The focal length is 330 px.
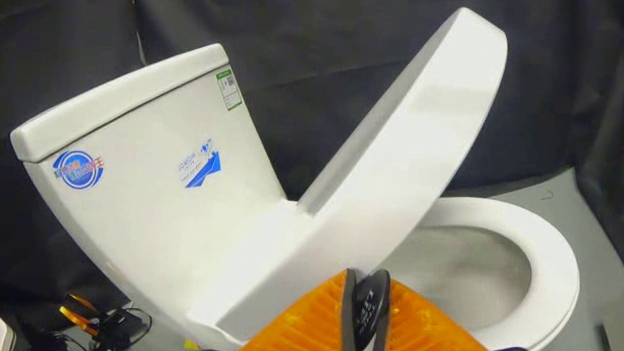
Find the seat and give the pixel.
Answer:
(548, 273)

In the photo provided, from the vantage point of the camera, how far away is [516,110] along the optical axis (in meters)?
0.99

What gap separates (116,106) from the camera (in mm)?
319

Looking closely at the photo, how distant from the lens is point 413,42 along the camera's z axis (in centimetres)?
96.7

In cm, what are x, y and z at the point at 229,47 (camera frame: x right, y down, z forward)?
(-31.2, -51.1, 109.8)

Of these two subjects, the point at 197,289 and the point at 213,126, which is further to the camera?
the point at 213,126

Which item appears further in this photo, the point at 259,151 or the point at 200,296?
the point at 259,151

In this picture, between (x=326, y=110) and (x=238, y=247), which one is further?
(x=326, y=110)

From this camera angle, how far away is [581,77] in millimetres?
871

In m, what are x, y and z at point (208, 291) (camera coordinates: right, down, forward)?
(-0.140, 0.176, 0.403)

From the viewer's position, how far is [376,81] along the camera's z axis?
3.453ft

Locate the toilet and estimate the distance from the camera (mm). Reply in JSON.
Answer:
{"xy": [185, 203], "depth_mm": 411}

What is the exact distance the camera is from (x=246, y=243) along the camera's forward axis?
494 millimetres

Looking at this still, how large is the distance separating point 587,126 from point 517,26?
1.704 ft

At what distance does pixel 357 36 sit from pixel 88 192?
0.97m

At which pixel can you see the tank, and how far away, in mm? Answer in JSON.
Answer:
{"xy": [146, 152], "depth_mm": 363}

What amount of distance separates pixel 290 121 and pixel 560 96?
1006 mm

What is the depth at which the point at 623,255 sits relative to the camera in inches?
23.16

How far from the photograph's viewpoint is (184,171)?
41.6 cm

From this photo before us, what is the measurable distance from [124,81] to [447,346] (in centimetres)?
39.7
